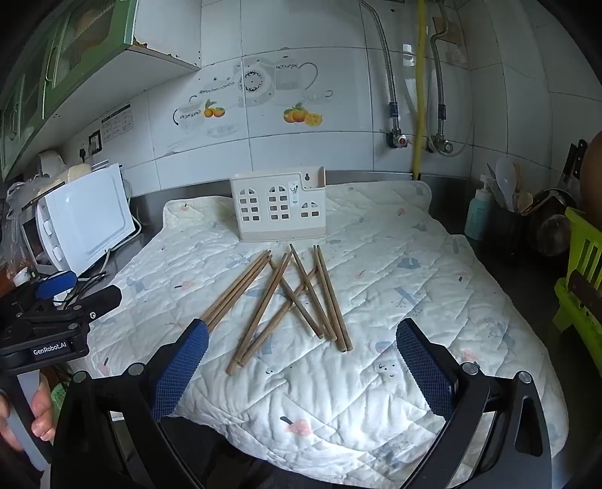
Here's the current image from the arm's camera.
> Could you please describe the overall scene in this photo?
The photo shows a kitchen counter covered with a pale quilted cloth, on which several wooden chopsticks are scattered in front of a white plastic basket. Behind it is a white tiled wall with fruit and crockery designs, with a green cabinet at the upper left and various kitchen items on both sides. Black gripper parts with blue textured pads are visible in the foreground.
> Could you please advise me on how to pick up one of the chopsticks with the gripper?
Close the pads gently across the middle of a single chopstick that isn't trapped under another, then lift it straight up.
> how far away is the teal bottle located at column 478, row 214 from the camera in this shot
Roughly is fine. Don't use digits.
forty-two centimetres
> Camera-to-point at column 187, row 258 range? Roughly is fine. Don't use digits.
forty-five centimetres
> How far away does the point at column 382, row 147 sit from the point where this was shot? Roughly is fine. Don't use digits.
fifty-four centimetres
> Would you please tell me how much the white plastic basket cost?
Sorry, the photo doesn't show its price.
